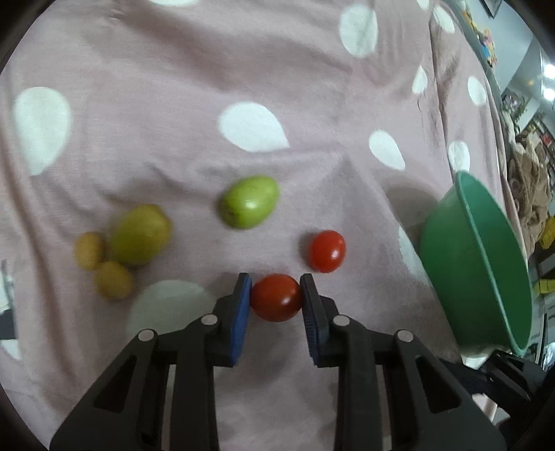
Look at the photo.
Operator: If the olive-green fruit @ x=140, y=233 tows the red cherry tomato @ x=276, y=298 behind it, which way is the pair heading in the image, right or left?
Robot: left
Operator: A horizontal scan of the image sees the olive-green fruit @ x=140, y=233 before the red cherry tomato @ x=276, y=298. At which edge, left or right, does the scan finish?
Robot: right
